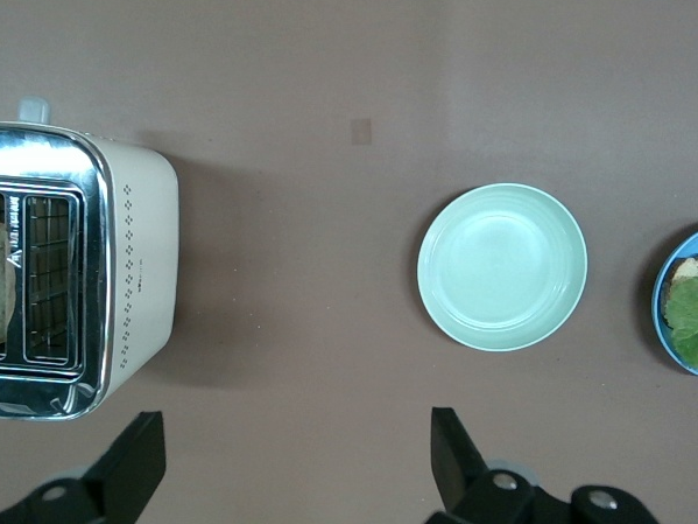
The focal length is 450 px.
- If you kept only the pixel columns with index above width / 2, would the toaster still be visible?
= no
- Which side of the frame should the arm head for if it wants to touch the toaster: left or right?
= left
